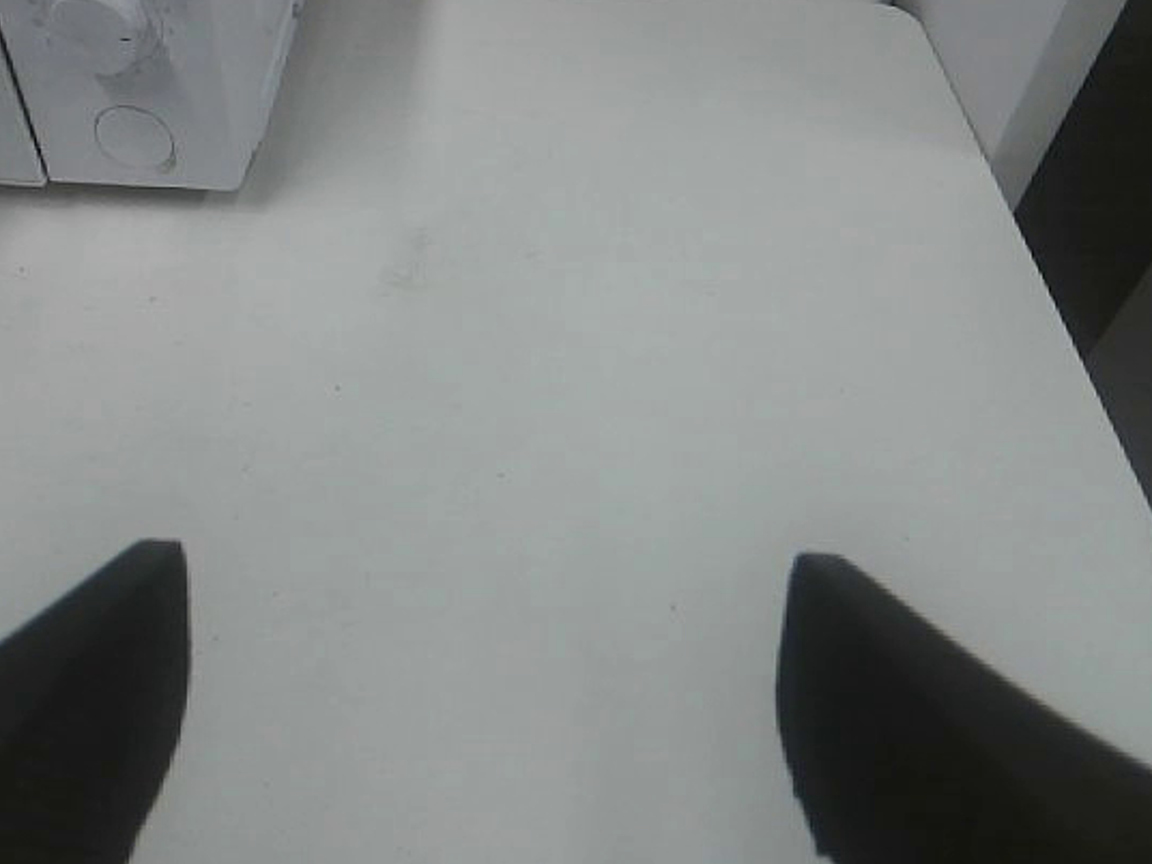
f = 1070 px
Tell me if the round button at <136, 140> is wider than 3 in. no
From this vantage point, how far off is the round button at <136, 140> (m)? approx. 0.504 m
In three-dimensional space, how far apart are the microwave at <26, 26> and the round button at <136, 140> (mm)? approx. 66 mm
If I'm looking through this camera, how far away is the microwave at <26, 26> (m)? approx. 0.463 m
